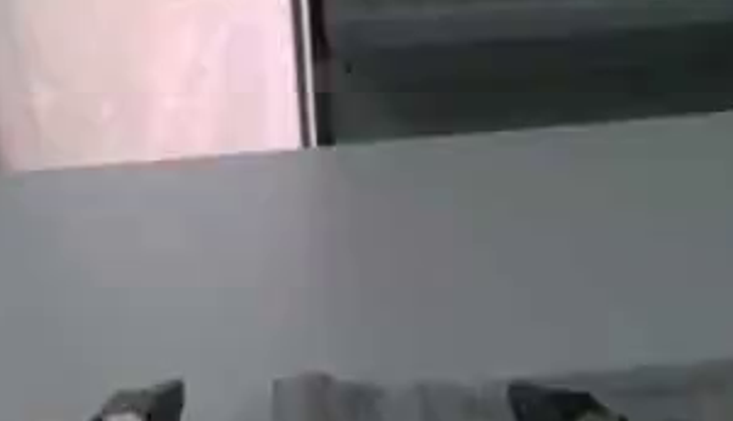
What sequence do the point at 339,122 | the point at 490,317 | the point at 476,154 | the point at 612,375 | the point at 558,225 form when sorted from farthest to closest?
the point at 339,122
the point at 476,154
the point at 558,225
the point at 490,317
the point at 612,375

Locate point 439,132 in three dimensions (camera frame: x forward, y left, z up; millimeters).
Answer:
(1395, -122, 134)

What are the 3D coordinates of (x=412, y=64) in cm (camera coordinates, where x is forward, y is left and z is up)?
(135.0, -7.4, 24.4)

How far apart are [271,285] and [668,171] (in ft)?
0.710

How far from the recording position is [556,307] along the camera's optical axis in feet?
1.032

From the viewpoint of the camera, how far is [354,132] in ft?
4.524

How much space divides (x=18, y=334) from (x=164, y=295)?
59 millimetres

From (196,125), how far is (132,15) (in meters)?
0.246

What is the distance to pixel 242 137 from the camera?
1.612 meters

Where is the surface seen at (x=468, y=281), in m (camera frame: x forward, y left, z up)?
(0.334, -0.041, -0.029)

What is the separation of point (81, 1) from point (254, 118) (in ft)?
1.305

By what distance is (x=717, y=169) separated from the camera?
421 mm

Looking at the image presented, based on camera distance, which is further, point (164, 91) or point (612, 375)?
point (164, 91)

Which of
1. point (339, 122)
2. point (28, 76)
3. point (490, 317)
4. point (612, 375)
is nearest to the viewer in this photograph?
point (612, 375)

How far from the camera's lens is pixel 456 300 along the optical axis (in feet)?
1.053

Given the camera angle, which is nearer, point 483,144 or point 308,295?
point 308,295

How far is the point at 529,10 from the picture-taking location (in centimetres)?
96.0

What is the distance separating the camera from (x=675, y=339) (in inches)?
11.61

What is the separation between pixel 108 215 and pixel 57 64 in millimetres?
1269

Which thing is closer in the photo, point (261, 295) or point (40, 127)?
point (261, 295)

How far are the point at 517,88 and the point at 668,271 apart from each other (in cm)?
108.6

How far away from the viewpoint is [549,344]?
295 millimetres

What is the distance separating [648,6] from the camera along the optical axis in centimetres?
97.0
